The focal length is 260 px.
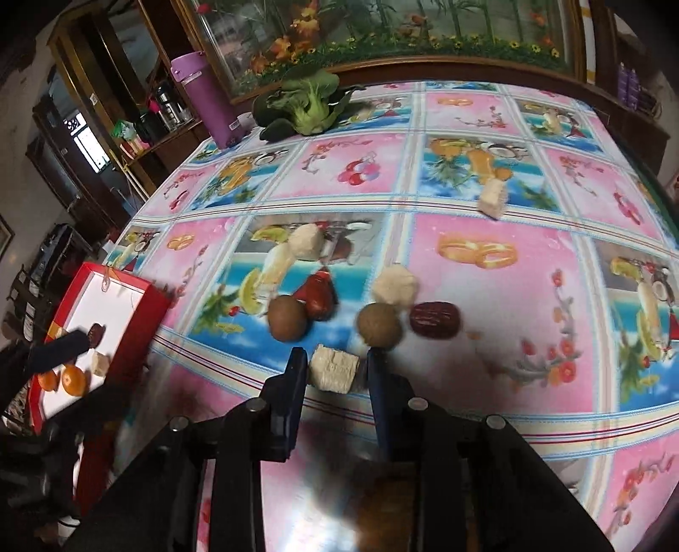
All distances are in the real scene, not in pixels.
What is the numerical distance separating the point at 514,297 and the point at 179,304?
0.798 ft

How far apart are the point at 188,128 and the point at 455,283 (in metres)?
1.525

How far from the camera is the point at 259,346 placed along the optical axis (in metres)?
0.150

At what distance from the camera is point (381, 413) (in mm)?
78

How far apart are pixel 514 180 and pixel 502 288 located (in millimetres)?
119

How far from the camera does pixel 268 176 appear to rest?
0.894 ft

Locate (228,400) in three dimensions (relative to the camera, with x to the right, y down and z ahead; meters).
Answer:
(-0.063, 0.066, 0.133)

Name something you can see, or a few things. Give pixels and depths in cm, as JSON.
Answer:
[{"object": "pale cut fruit chunk", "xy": [333, 368], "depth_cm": 10.7}, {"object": "red date", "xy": [434, 319], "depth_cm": 11.6}, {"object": "red fruit", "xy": [316, 292], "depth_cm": 14.3}]

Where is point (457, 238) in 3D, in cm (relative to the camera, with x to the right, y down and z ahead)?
(7.8, -3.1, 15.4)

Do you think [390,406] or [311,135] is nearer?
[390,406]

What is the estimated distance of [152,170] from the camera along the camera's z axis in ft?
5.016

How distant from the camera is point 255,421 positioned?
0.069 meters

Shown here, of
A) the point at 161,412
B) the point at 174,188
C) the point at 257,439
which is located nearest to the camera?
the point at 257,439

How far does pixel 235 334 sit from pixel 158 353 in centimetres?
7.9

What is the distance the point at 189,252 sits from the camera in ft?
0.761

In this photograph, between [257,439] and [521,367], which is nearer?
[257,439]

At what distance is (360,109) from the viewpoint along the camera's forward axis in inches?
13.25

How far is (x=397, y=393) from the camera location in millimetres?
86
